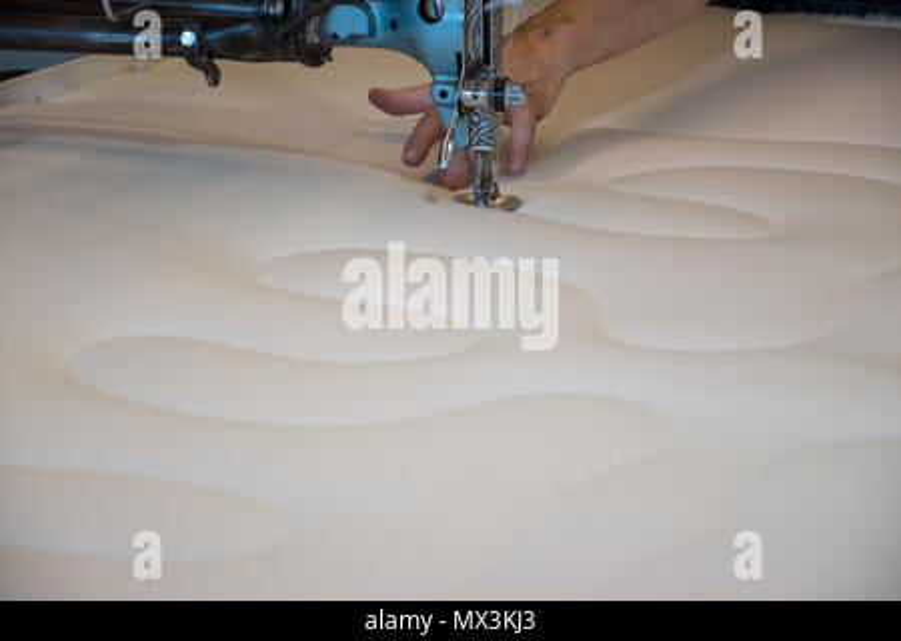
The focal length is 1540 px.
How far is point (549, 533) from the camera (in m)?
0.910
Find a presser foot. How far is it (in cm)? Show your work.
Location: (489, 201)
Edge pixels: (455, 197), (521, 205)
Span in pixels = sqrt((521 - 455)^2 + (205 - 197)^2) = 66 px
Actual span ≈ 5.5 cm
Distance = focal length * actual span / span in pixels = 1540 * 5.5 / 66 = 128.3 cm
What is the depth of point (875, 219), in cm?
122.3
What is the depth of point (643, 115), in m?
1.496
